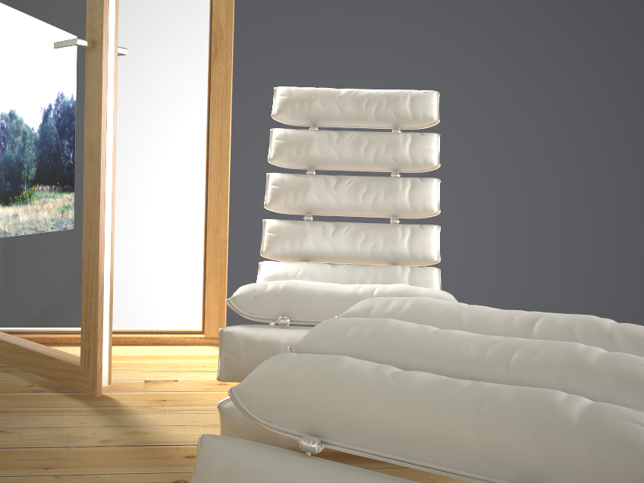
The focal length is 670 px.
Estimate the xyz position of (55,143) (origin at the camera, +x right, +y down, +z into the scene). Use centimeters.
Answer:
(-80, -30, 204)

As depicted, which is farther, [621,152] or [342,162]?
[621,152]

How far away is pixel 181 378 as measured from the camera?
2.18 m

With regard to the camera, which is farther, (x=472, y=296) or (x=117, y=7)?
(x=472, y=296)

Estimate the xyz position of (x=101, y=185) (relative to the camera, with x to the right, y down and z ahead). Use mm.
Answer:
(-615, -157, 1884)

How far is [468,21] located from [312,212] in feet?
3.62

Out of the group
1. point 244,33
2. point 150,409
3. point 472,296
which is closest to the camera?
point 150,409

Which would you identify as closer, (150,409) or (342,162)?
(150,409)

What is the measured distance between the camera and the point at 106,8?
72.7 inches

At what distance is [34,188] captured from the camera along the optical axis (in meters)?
2.12

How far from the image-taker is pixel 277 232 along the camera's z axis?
2.12 meters

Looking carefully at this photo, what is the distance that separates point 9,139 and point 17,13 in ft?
1.32

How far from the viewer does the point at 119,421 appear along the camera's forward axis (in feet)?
5.86

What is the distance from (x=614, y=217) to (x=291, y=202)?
1477mm

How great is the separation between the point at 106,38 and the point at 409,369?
1.36 m

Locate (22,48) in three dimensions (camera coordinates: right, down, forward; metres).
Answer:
(-0.95, -0.61, 2.13)

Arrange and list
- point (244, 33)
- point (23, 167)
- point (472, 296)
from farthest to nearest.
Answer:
point (472, 296) → point (244, 33) → point (23, 167)

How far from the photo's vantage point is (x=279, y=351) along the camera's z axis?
150cm

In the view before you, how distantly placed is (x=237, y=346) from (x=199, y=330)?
1.19m

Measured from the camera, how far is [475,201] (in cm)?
273

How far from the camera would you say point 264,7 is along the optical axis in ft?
8.41

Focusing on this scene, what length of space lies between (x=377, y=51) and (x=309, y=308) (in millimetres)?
1397

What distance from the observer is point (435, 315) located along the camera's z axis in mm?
1153
